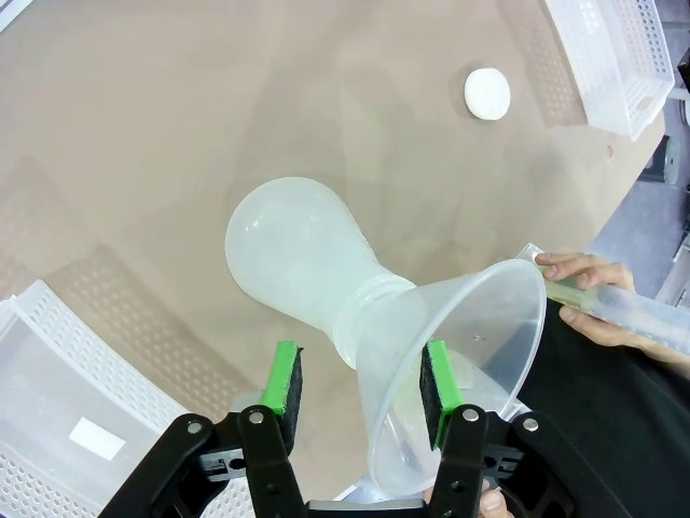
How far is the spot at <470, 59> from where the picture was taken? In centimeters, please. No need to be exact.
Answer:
Somewhere near 34 cm.
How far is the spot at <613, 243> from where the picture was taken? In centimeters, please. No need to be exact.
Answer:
Somewhere near 215 cm.
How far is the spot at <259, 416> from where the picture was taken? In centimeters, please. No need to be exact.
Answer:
Somewhere near 10 cm.
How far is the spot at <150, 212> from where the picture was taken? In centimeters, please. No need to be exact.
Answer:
Somewhere near 27 cm.
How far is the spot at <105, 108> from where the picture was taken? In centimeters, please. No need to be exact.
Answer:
Somewhere near 23 cm.
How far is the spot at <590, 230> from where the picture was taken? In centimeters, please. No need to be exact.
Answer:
Somewhere near 50 cm.
